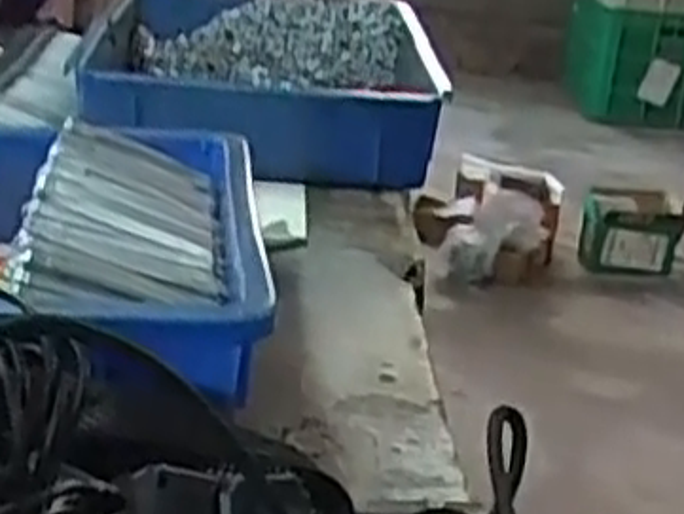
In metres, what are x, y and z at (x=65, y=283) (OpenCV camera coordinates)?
(-0.113, 0.011, 0.502)

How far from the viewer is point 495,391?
6.400ft

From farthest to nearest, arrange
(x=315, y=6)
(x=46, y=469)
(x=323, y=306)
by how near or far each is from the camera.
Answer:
(x=315, y=6) > (x=323, y=306) > (x=46, y=469)

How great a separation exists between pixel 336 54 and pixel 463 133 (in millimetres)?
1670

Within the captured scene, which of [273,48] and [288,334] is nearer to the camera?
[288,334]

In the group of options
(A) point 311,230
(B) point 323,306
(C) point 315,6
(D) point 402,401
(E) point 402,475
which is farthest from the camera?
(C) point 315,6

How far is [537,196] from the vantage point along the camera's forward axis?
8.212 feet

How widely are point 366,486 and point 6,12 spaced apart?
92.9 centimetres

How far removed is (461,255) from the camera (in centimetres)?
239.9

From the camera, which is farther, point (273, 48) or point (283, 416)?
point (273, 48)

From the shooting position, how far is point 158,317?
1.617 ft

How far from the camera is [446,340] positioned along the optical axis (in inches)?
81.12

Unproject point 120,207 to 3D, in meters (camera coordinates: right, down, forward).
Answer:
(-0.107, -0.024, 0.598)

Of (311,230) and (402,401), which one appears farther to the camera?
(311,230)

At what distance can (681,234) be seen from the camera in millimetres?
2626

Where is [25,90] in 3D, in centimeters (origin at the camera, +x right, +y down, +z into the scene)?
(-24.4, -12.9, 95.3)

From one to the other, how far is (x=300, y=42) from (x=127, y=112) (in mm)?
313

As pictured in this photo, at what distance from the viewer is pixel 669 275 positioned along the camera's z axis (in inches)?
103.12

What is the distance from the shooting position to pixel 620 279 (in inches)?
102.63

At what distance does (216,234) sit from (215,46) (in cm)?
55.6

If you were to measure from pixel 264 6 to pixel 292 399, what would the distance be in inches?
23.83

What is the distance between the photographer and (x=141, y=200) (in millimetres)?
620

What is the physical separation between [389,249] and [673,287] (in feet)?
6.262
